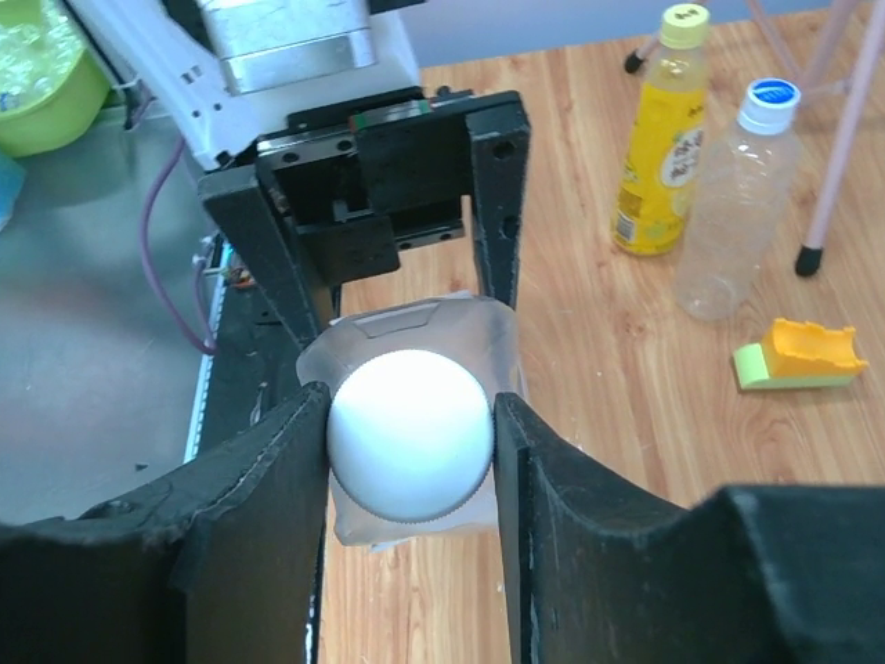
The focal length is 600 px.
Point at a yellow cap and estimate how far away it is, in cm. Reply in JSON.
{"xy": [687, 31], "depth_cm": 39.6}
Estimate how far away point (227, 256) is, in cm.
64.5
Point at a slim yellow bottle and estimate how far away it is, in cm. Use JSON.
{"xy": [654, 197], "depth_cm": 49.8}
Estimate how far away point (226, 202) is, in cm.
19.8
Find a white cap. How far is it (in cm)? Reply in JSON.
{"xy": [772, 93], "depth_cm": 36.7}
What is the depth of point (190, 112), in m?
0.47
